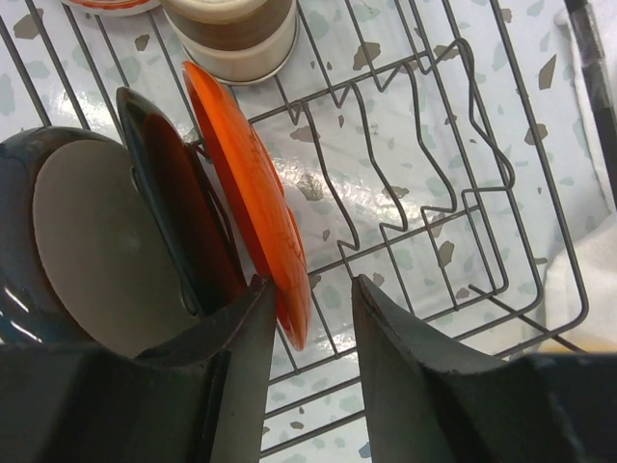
Prompt: What distance separates the surface at x=599, y=26 from the camera?
Response: Roughly 27.3 centimeters

Prompt: Is the surface at x=227, y=404 or is the surface at x=474, y=333 the farther one from the camera?
Response: The surface at x=474, y=333

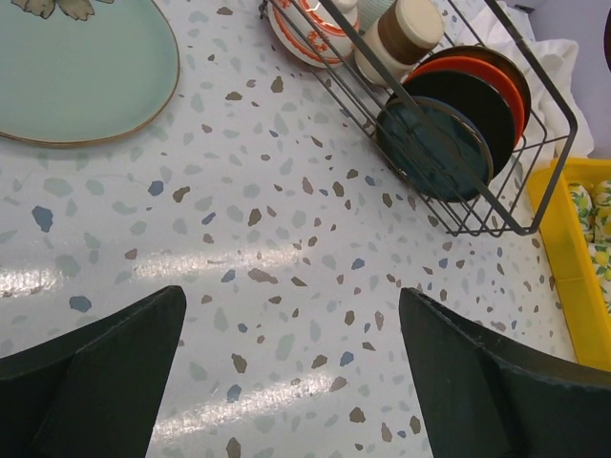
Prompt: What distance separates the surface at x=210, y=94 from the camera?
Response: Roughly 38.4 centimeters

Prompt: Is the surface at x=257, y=414 or is the surface at x=437, y=193 the farther one from the camera?
Response: The surface at x=437, y=193

